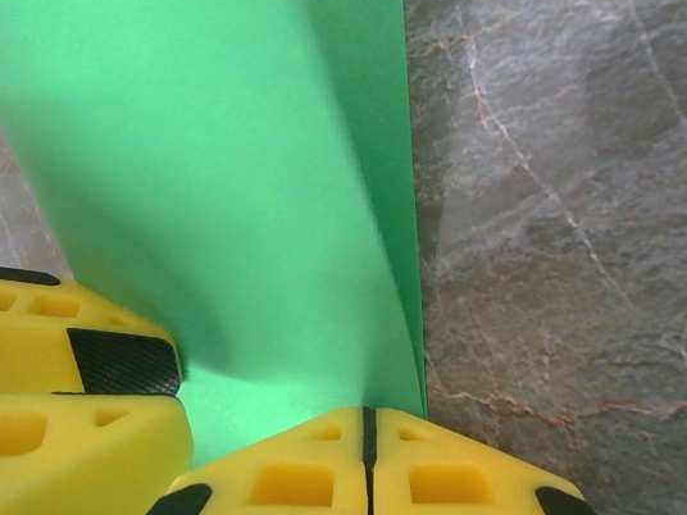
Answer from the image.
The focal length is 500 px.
What's the depth of the surface at (99, 304) in this frame? Tell me briefly.
=> Roughly 124 mm from the viewpoint.
What's the depth of the surface at (168, 358) in this frame? Tell me briefly.
=> Roughly 120 mm from the viewpoint.
What's the depth of the surface at (98, 55) in this frame? Tell me briefly.
=> Roughly 106 mm from the viewpoint.
What's the depth of the surface at (228, 177) in this frame? Tell me briefly.
=> Roughly 95 mm from the viewpoint.
